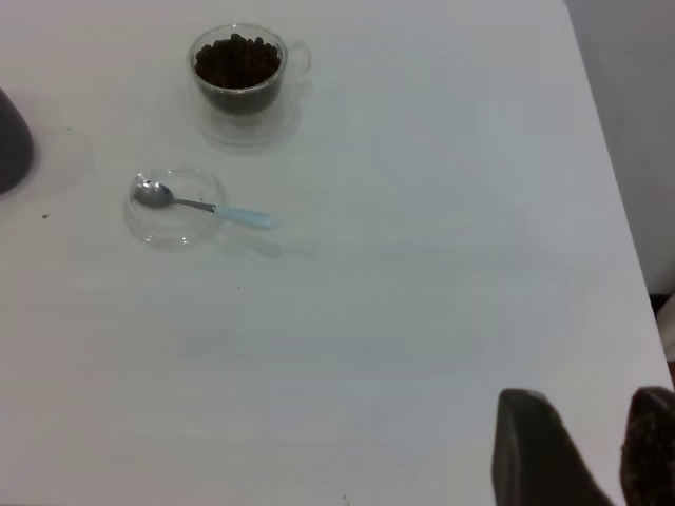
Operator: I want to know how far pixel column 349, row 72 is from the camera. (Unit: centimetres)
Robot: about 66.0 cm
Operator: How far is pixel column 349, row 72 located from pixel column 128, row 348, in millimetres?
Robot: about 354 mm
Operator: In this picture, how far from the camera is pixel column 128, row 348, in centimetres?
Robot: about 49.7 cm
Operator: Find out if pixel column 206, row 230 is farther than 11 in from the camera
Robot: yes
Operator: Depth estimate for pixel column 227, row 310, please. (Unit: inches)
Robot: about 20.3 in
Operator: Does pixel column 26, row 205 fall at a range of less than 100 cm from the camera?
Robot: yes
